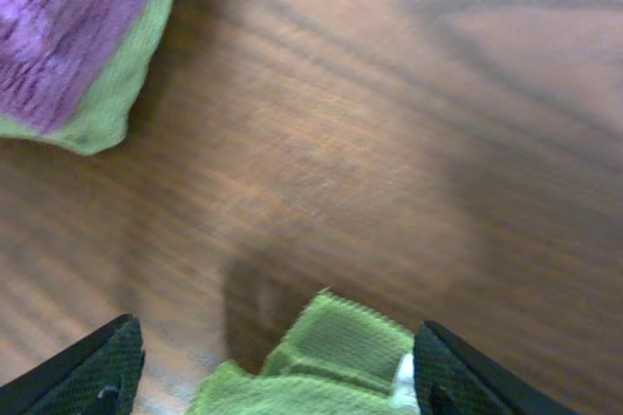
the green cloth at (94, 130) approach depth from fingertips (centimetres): 6.7
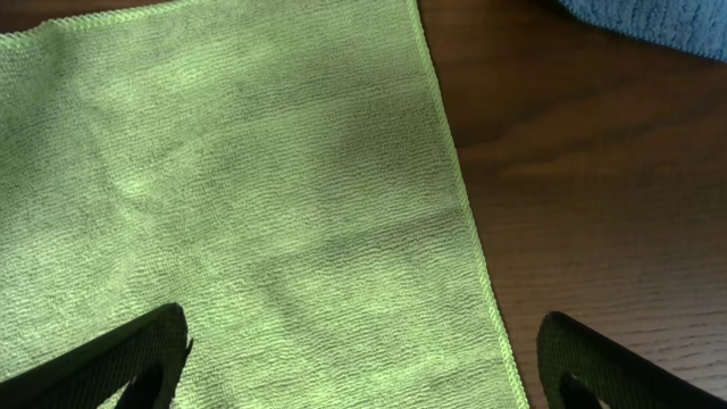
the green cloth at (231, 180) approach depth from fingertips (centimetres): 8.4
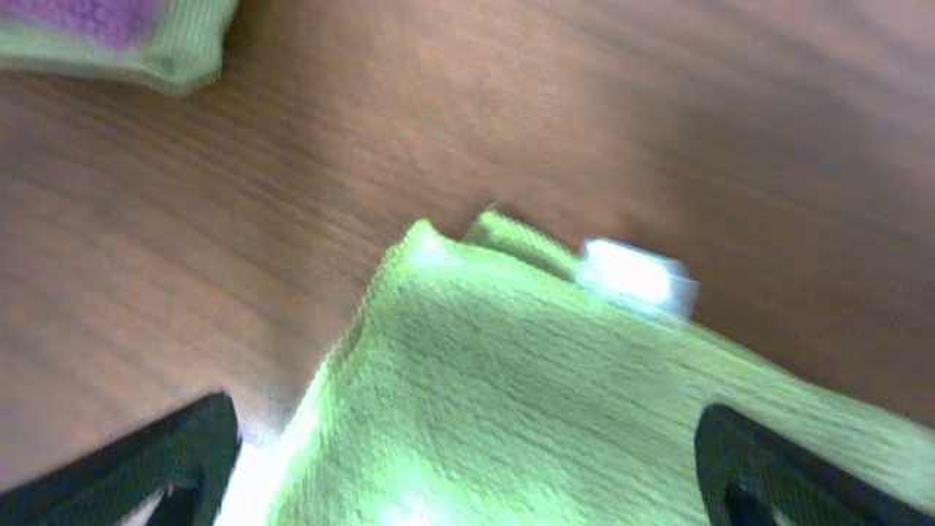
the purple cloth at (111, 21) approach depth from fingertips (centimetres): 6.5
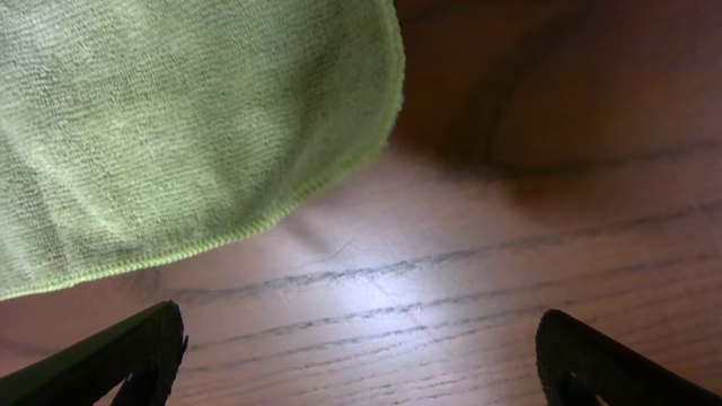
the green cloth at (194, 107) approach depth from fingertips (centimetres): 5.5
